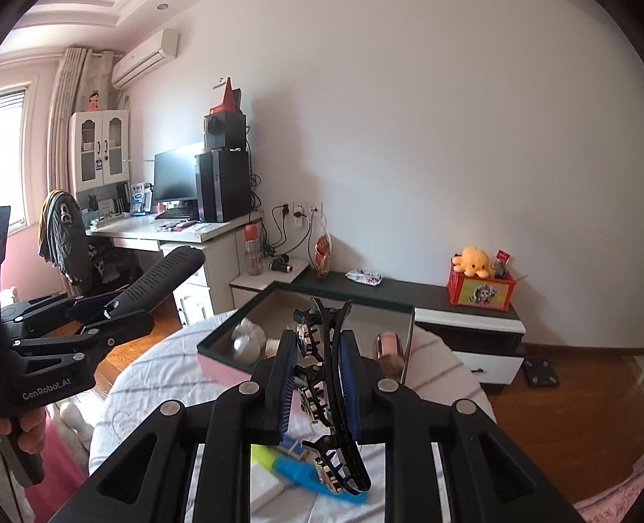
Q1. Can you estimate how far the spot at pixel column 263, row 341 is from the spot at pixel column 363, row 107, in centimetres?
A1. ~125.0 cm

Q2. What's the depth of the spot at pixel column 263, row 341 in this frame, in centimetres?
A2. It's 37.7 cm away.

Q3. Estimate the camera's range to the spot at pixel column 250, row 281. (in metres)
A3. About 1.300 m.

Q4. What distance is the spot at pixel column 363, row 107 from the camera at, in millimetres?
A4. Roughly 1166 mm from the viewpoint.

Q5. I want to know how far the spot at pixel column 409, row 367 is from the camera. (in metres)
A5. Approximately 0.362 m.

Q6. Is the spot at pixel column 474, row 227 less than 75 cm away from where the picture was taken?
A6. no

